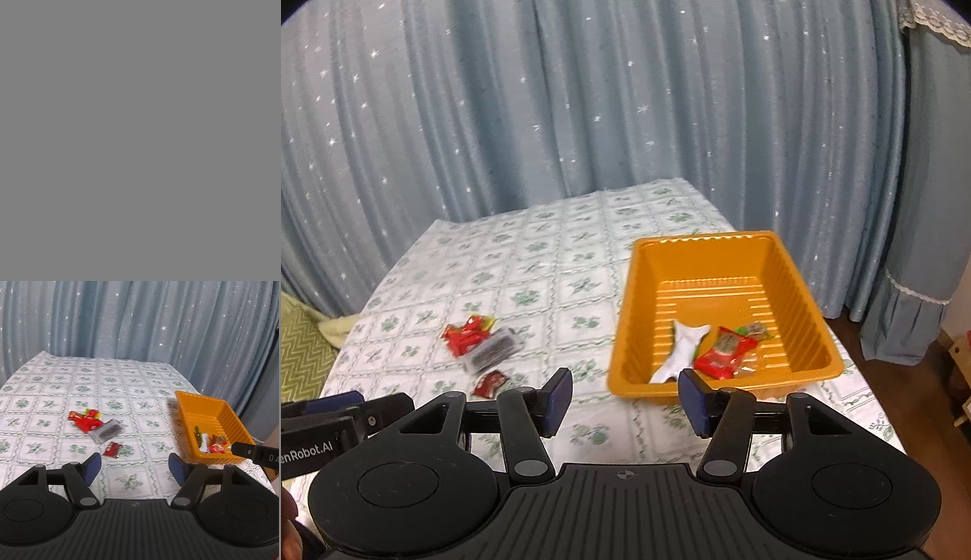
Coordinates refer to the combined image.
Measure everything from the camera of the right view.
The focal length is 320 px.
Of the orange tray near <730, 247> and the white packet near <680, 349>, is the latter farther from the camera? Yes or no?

No

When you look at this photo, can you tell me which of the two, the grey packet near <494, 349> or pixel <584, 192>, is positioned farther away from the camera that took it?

Pixel <584, 192>

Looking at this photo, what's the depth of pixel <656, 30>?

0.612 m

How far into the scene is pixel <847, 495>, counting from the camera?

0.041 m

